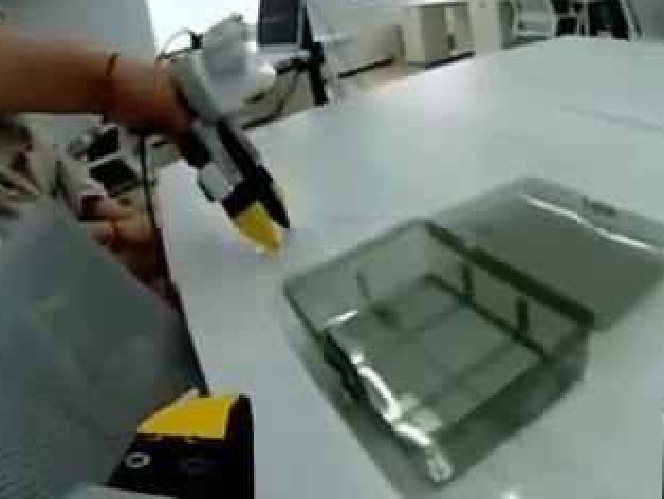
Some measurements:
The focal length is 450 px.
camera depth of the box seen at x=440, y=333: 0.283 m
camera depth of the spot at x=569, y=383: 0.213 m
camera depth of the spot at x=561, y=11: 2.911 m
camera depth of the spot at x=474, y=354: 0.259 m
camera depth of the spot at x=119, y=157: 2.160 m
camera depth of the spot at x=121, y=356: 0.292 m
